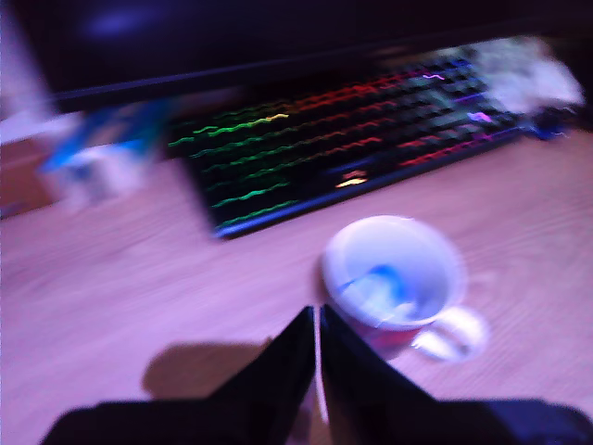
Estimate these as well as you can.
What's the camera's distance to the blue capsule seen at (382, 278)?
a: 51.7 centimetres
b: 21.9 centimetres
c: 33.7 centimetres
c
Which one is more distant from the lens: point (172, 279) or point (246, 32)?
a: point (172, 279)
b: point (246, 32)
a
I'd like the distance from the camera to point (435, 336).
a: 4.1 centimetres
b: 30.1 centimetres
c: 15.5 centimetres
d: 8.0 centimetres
b
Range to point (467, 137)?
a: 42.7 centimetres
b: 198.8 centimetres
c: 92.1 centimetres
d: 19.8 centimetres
a
